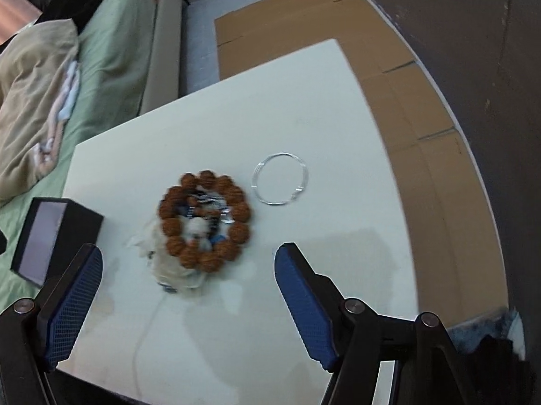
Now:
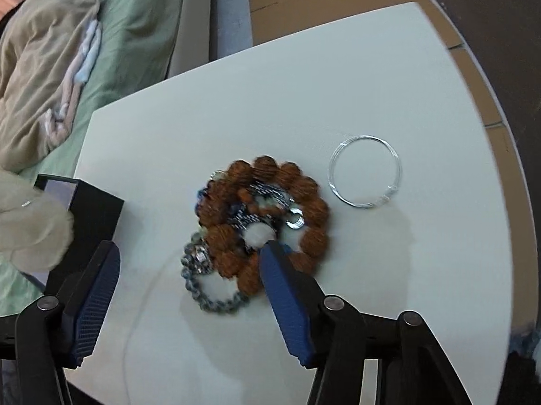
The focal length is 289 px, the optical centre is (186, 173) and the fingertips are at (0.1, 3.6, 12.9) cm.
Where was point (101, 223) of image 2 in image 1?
[85, 236]
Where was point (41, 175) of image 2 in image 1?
[36, 198]
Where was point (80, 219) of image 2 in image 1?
[68, 232]
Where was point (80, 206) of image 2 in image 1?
[69, 222]
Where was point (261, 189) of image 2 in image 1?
[204, 198]
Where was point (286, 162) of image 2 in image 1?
[222, 175]
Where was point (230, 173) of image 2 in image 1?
[181, 182]
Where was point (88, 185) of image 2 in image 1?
[75, 203]
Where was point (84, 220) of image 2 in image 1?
[71, 233]
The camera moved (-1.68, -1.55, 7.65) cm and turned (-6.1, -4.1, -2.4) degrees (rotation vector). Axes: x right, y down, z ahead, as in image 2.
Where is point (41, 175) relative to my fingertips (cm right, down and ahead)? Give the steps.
Match in image 1: (36, 198)
Lens distortion: too large to triangulate
Depth ≈ 30.9 cm
Right of the camera ≈ -17.0 cm
Down from the camera ≈ 0.3 cm
Offset = (right, down, depth) - fingertips = (-17.0, 0.3, 30.9) - (0.1, 3.6, 12.9) = (-17.1, -3.3, 18.0) cm
Between the fingers? no
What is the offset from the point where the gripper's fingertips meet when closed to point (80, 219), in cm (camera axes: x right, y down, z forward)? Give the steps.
Match in image 1: (68, 232)
Lens distortion: too large to triangulate
Depth ≈ 25.2 cm
Right of the camera ≈ -9.8 cm
Down from the camera ≈ 4.3 cm
Offset = (right, down, depth) - fingertips = (-9.8, 4.3, 25.2) - (0.1, 3.6, 12.9) = (-9.9, 0.7, 12.3) cm
Between the fingers? no
